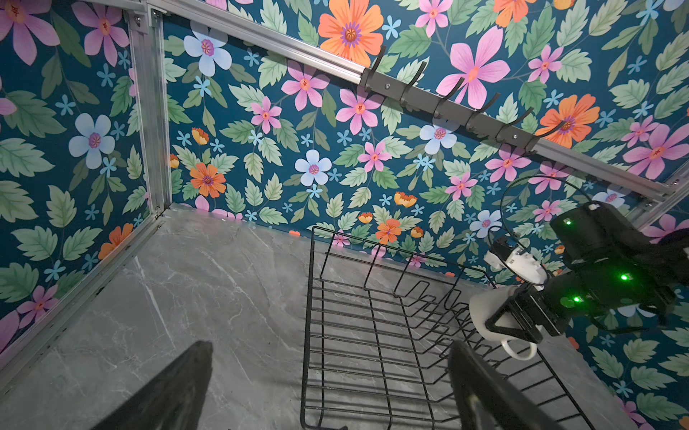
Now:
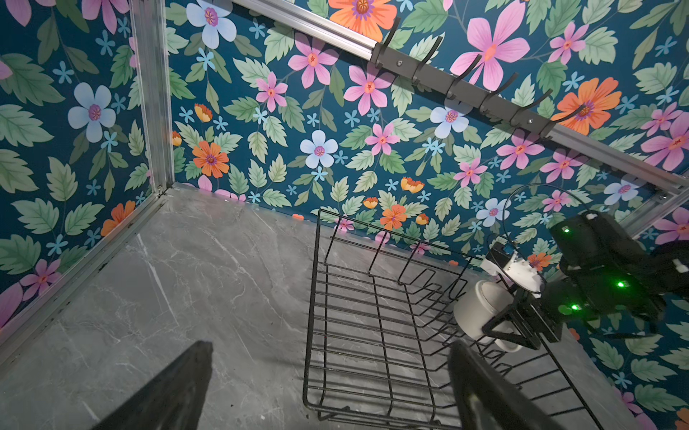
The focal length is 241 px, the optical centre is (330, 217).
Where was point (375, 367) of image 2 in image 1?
[374, 383]
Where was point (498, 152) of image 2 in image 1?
[487, 165]
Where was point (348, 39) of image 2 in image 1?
[338, 65]
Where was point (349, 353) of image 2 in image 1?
[347, 370]
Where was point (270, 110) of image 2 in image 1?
[265, 132]
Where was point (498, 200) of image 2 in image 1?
[490, 212]
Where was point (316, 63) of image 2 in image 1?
[308, 88]
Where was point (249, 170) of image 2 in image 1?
[245, 189]
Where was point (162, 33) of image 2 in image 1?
[160, 63]
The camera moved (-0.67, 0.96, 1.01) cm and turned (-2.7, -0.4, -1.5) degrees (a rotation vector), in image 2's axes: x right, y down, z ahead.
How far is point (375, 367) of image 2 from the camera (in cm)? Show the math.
Match in image 1: (374, 383)
Lens distortion: small, but non-square pixels can throw off triangulation
Depth by eye ≈ 42.1 cm
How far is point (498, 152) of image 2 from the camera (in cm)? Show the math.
Match in image 1: (487, 165)
Lens distortion: small
Corrected for the turn = (487, 165) rotated by (2.7, 0.4, 1.5) degrees = (493, 157)
Disparity in x = 493 − 498 = -5 px, too small to triangulate
Depth by eye ≈ 56.5 cm
